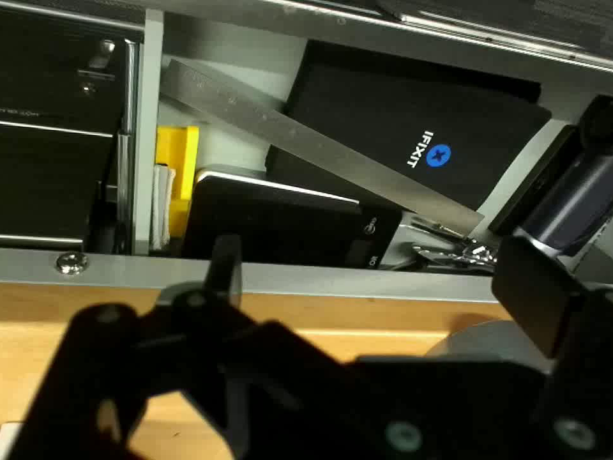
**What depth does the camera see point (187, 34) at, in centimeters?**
That's 34.0 cm.

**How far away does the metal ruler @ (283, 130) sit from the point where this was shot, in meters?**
Somewhere near 0.369 m.

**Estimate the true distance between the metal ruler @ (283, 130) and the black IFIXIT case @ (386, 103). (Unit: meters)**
Straight line: 0.082 m.

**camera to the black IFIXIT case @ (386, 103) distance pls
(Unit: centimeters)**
That's 36.6 cm.

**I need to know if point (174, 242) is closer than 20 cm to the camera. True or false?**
False

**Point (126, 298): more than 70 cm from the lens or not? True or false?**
False

